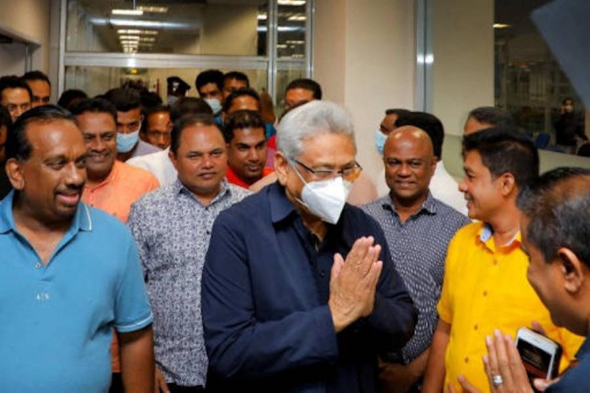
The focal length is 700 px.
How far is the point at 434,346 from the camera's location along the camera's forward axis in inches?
95.5

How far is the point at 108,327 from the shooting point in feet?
6.79

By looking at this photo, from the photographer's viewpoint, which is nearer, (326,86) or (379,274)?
(379,274)

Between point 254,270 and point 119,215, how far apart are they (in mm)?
1285

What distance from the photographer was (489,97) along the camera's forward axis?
16.7 feet

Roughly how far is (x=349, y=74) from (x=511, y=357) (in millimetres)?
4512

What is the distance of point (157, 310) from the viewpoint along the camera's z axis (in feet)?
8.66

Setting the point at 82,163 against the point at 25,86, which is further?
the point at 25,86

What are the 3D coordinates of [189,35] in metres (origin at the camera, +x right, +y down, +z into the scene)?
(-1.24, -1.89, 8.20)

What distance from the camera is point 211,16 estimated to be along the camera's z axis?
827 cm

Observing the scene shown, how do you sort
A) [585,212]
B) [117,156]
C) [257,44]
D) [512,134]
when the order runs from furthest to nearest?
[257,44] → [117,156] → [512,134] → [585,212]

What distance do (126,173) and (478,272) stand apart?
164cm

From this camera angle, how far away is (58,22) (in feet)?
26.2

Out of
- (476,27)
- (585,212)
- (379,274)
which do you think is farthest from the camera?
(476,27)

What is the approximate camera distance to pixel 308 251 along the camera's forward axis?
1.89 meters

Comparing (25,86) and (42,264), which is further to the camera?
(25,86)

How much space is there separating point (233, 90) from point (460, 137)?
1.82m

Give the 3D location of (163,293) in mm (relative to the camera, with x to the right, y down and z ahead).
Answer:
(-491, 361, 2621)

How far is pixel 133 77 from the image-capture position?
808cm

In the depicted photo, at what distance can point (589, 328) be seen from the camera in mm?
1424

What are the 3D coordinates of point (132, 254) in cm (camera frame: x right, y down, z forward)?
(-49, 17, 211)

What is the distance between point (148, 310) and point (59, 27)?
21.7 ft

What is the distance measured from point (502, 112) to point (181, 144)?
1.58m
